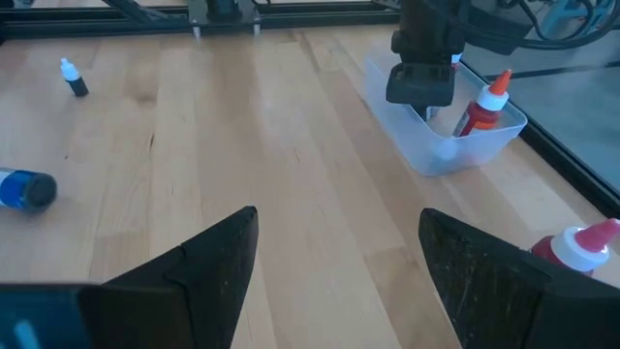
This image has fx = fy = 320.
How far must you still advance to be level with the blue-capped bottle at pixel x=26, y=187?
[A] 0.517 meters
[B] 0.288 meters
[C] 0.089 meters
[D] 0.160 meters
D
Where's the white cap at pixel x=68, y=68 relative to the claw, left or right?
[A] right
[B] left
B
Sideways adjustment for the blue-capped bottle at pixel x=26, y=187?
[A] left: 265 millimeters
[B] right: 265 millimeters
A
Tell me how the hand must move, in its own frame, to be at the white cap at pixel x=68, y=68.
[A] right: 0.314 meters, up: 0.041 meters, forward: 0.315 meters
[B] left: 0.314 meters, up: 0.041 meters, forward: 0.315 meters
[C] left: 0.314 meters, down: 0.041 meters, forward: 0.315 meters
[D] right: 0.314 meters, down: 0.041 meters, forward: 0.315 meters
B
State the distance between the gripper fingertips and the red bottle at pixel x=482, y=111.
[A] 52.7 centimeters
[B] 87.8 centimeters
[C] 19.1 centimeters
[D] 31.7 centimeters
D
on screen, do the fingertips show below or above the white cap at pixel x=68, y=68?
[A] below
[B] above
A
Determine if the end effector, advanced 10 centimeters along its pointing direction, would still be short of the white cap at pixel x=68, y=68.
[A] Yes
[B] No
A
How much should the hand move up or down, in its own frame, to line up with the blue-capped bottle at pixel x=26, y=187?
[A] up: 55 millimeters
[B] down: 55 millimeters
B
